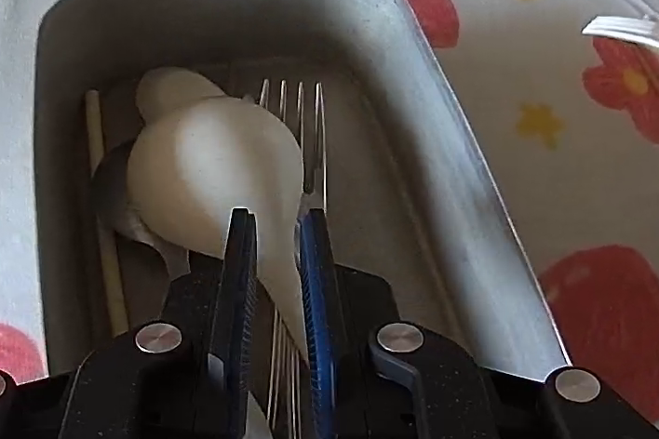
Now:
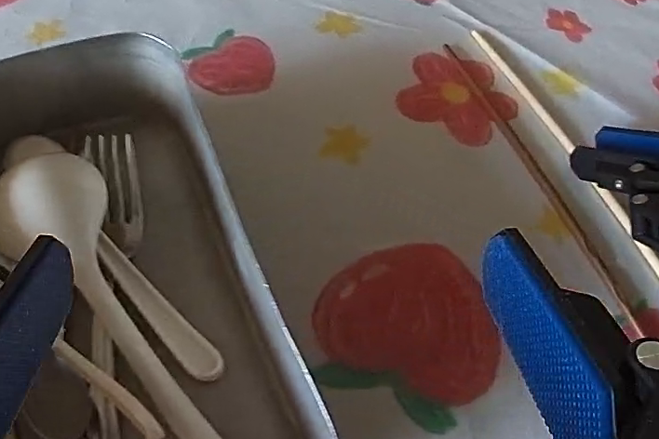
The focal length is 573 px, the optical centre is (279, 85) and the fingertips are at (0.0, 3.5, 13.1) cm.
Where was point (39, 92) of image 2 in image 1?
[200, 16]
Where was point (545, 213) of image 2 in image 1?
out of view
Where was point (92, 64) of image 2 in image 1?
out of view
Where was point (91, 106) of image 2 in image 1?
[256, 41]
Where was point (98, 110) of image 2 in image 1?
[261, 46]
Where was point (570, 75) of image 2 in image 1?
out of view
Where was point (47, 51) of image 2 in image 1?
out of view
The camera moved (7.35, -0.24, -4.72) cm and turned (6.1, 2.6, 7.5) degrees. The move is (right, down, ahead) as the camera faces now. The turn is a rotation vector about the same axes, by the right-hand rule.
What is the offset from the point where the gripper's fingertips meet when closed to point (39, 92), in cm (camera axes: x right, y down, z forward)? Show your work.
Match in image 1: (200, 16)
Lens distortion: too large to triangulate
Depth by eye: about 25.3 cm
Right of the camera: about -11.3 cm
Down from the camera: about 0.3 cm
From the fingertips = (right, down, depth) - fingertips = (-11.3, 0.3, 25.3) - (0.0, 3.5, 13.1) = (-11.3, -3.2, 12.2) cm
Between the fingers? no
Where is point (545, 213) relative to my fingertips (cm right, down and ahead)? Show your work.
Match in image 1: out of view, so can't triangulate
Depth by eye: about 25.4 cm
Right of the camera: about 13.0 cm
Down from the camera: about 6.3 cm
From the fingertips = (right, down, depth) - fingertips = (13.0, 6.3, 25.4) - (0.0, 3.5, 13.1) = (13.0, 2.8, 12.3) cm
Between the fingers? no
